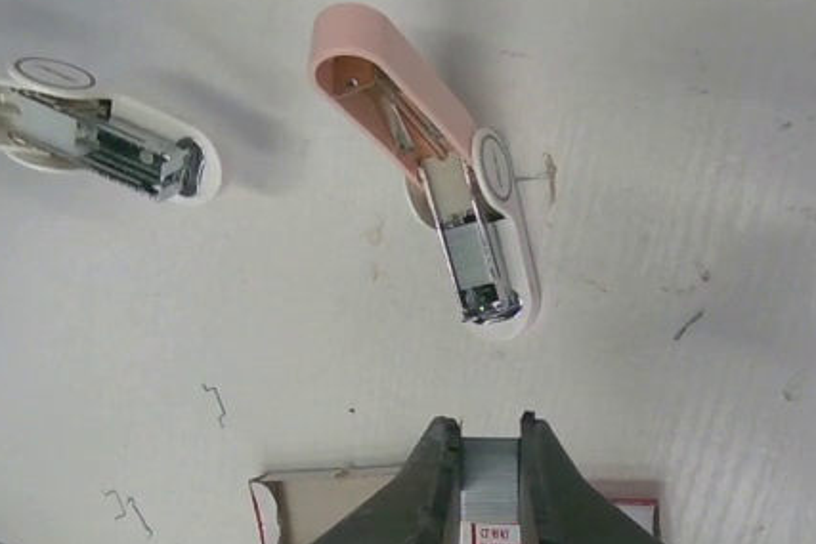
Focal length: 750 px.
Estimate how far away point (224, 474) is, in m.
0.311
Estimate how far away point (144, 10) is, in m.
0.285
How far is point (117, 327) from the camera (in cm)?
32.0
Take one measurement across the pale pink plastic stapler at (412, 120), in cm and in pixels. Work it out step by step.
Actual size ~ 10.8 cm
Opposite edges: (338, 3), (535, 313)
Apparent size = sqrt((535 - 338)**2 + (313 - 3)**2) = 367 px
